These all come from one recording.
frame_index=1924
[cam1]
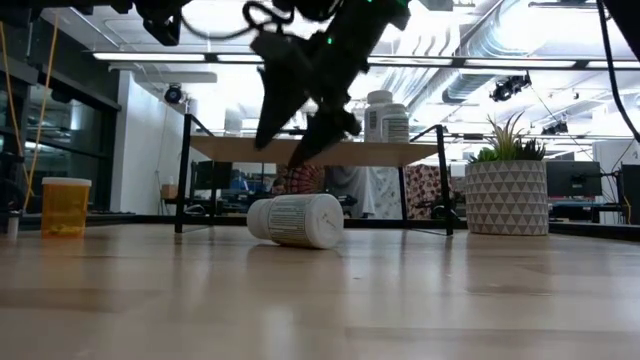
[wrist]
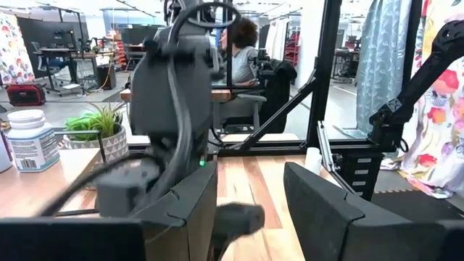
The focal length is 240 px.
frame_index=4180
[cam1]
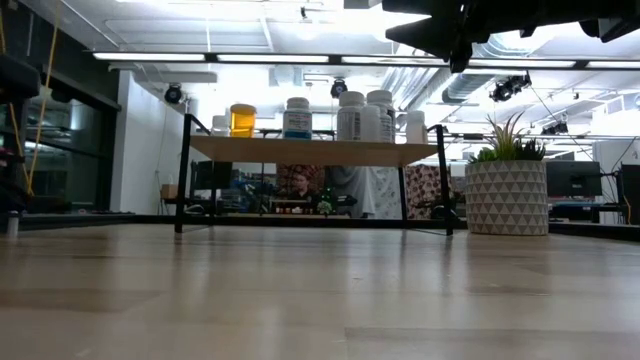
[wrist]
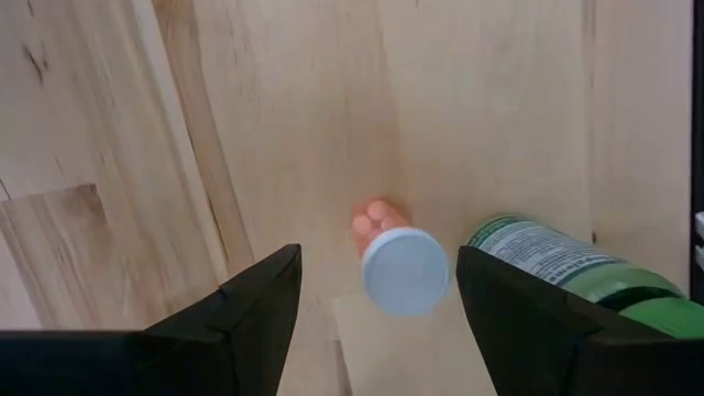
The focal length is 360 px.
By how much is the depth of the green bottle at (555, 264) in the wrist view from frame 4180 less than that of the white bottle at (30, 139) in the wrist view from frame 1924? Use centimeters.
19 centimetres
